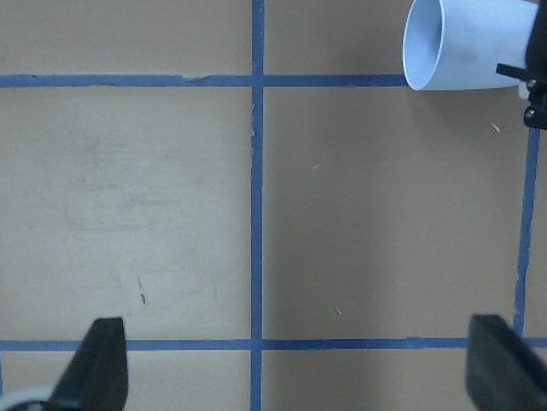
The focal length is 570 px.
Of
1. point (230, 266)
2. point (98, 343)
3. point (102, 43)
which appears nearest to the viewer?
point (98, 343)

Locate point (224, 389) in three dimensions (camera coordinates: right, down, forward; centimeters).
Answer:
(-4.5, 17.1, 53.2)

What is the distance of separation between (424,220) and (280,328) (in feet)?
0.531

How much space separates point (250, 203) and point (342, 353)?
16.4 centimetres

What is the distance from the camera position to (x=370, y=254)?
514 mm

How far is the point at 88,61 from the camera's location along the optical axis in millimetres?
474

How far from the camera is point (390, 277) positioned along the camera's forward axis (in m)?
0.518

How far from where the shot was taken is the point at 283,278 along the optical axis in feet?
1.688

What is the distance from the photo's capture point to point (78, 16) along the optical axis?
46.7 centimetres

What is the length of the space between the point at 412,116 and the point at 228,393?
301 mm

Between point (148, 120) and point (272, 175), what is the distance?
0.384 feet

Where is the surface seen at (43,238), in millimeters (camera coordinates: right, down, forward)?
(-204, 29, 499)

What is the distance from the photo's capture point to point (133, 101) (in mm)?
481

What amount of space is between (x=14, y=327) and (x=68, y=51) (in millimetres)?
252

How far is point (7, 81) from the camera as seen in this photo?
474 millimetres

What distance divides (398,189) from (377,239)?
0.048 metres

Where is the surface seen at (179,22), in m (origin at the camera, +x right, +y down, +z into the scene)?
(-0.078, -0.153, 0.471)

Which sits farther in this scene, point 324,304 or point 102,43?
point 324,304

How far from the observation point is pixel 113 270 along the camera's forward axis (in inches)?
19.97

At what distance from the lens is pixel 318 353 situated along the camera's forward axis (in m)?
0.529

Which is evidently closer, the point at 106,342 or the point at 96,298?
the point at 106,342

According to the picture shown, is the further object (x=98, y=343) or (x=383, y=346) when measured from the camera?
(x=383, y=346)

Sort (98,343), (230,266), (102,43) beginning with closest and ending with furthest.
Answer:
(98,343), (102,43), (230,266)
